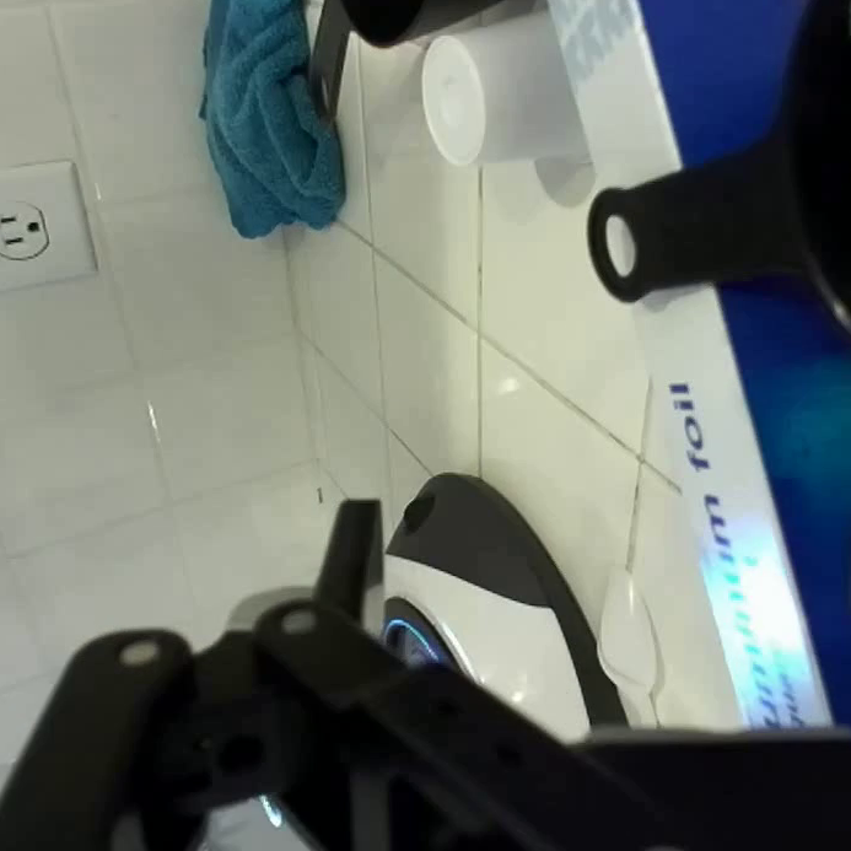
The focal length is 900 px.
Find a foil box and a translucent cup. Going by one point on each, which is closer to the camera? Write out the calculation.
Foil box: at (773, 396), depth ≈ 18.1 cm
Translucent cup: at (515, 89), depth ≈ 26.2 cm
Comparison: 18.1 < 26.2
Closer to the camera: foil box
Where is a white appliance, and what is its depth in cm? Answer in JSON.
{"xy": [499, 618], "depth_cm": 40.2}
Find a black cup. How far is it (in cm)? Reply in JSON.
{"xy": [828, 199], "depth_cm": 14.5}
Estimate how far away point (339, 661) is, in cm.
10.6
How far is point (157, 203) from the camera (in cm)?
56.9
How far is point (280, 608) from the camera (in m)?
0.117
